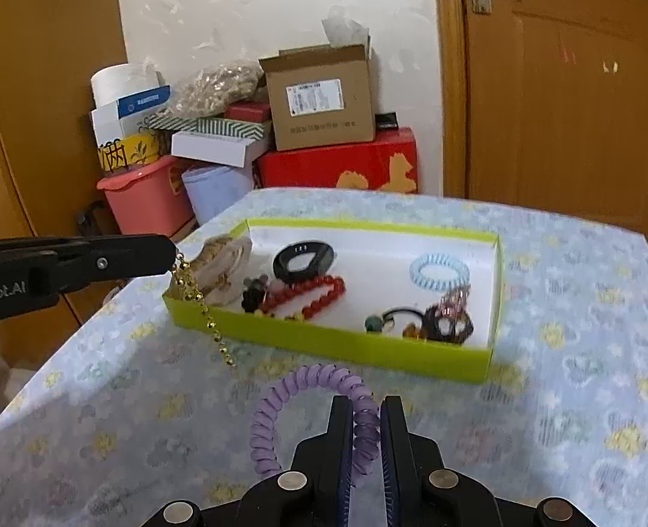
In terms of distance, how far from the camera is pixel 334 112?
842 millimetres

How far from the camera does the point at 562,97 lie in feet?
2.610

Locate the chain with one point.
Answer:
(203,312)

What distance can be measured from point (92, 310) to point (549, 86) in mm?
1379

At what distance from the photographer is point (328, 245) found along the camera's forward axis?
364 mm

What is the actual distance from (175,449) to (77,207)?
0.872 meters

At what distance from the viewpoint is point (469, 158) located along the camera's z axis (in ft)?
3.181

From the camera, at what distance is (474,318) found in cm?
27.0

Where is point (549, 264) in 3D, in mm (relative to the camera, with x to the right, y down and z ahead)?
(221, -5, 317)

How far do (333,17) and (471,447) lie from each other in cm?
85.9

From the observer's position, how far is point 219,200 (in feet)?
2.916

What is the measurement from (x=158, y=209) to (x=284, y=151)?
360 millimetres

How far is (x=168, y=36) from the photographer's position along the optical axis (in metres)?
0.914

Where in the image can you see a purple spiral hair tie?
(269, 414)

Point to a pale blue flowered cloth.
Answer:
[606,381]

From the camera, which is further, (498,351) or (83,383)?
(83,383)

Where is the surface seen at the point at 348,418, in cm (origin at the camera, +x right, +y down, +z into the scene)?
(0.7, 4.5, 10.2)

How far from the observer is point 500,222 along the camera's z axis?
40.0 centimetres

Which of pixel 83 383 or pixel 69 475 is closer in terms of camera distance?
pixel 69 475

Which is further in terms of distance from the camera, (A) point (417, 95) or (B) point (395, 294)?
(A) point (417, 95)
